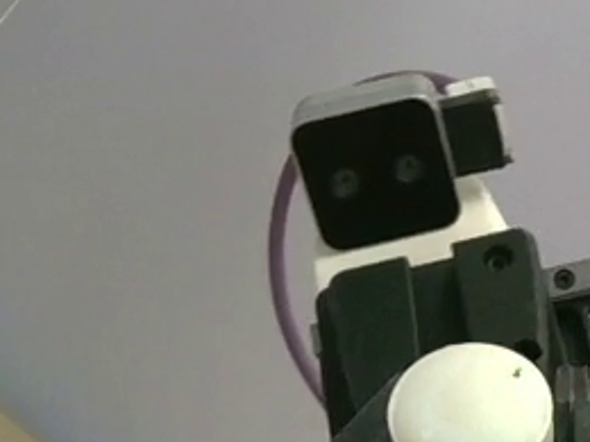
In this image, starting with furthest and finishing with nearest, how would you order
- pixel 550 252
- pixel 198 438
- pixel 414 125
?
pixel 198 438 > pixel 550 252 > pixel 414 125

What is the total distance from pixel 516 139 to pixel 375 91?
0.503 m

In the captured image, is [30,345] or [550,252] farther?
[30,345]

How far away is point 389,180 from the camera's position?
28.0 centimetres

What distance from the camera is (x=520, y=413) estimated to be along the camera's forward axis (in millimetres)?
102

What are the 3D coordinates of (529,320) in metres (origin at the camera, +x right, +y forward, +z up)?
(0.057, 0.232, -0.024)

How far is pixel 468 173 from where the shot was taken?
282mm

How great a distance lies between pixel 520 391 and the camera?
0.342ft

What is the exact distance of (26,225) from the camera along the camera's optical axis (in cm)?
89.6

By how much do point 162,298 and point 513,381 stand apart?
0.770 meters

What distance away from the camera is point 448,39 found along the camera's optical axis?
770mm

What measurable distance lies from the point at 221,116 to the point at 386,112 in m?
0.571

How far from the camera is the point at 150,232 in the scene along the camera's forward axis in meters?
0.862

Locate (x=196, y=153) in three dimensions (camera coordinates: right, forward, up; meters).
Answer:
(-0.075, 0.844, 0.055)

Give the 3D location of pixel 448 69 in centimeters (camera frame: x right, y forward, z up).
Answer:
(12.1, 77.3, 12.1)

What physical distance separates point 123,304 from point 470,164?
0.627 metres

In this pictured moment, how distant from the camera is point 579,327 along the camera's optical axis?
10.31 inches

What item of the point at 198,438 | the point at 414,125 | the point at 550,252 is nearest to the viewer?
the point at 414,125

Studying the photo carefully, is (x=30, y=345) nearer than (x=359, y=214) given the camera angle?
No

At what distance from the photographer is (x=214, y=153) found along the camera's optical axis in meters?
0.839

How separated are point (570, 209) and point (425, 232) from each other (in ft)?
1.670

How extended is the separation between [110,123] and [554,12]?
1.233 feet
